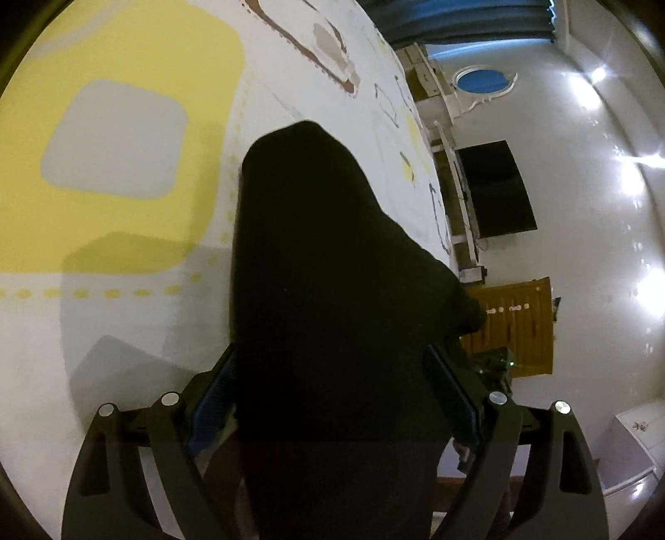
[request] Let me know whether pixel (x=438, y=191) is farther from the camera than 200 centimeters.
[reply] Nope
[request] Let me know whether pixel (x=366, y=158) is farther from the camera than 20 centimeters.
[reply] Yep
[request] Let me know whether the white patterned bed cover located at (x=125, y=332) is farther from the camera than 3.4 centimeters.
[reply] Yep
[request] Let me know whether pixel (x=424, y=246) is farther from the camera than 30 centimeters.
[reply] Yep
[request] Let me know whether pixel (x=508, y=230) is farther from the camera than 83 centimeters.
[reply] Yep
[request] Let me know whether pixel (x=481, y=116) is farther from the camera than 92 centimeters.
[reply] Yep
